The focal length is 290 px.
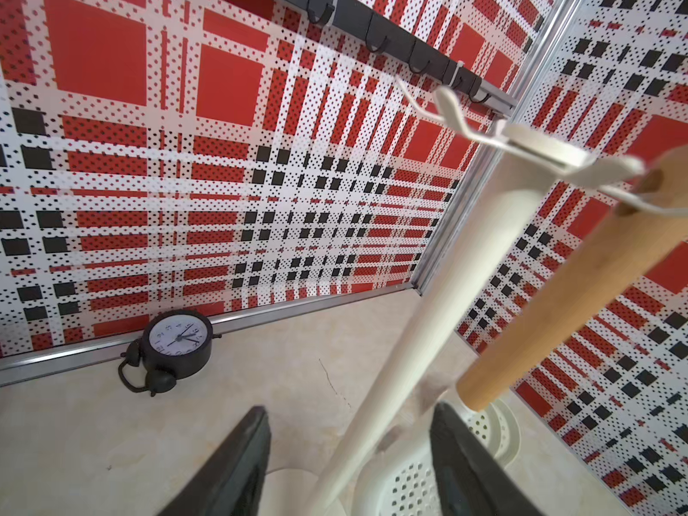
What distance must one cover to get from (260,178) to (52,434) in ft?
1.192

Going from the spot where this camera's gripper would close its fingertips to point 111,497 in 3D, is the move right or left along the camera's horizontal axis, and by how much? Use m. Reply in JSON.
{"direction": "left", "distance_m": 0.234}

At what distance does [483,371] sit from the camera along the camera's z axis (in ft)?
0.431

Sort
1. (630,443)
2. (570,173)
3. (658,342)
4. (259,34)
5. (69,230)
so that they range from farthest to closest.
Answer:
1. (630,443)
2. (658,342)
3. (69,230)
4. (259,34)
5. (570,173)

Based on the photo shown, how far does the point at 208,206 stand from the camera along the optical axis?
1.366ft

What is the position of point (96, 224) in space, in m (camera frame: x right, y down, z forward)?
(-0.298, -0.038, 0.353)

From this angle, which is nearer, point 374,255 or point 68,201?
point 68,201

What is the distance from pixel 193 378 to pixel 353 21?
47.1 cm

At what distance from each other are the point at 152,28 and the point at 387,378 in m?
0.352

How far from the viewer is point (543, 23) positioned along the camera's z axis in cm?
53.9

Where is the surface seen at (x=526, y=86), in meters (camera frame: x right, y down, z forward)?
(0.373, -0.329, 0.584)

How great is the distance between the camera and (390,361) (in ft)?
0.504

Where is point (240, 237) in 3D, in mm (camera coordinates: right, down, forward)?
(-170, -32, 479)

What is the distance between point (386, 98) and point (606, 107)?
1.333ft

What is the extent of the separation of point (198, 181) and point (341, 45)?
25.0 cm

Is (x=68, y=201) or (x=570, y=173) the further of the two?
(x=68, y=201)

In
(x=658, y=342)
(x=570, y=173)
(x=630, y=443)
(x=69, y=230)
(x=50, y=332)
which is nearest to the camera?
(x=570, y=173)

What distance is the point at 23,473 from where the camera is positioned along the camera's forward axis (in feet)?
0.948

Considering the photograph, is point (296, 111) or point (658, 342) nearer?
point (296, 111)

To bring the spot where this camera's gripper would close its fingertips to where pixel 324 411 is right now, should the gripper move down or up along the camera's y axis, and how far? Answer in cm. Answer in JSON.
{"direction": "down", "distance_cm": 16.6}

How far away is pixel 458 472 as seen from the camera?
7.3 centimetres

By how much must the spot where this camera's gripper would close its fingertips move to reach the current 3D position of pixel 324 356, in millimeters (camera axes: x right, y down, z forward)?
(-36, 113, 419)

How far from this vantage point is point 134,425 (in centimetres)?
34.7

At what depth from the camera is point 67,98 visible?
0.895 feet

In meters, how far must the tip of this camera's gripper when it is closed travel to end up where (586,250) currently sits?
0.098

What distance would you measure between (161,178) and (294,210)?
0.201 metres

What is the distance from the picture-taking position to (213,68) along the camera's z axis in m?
0.318
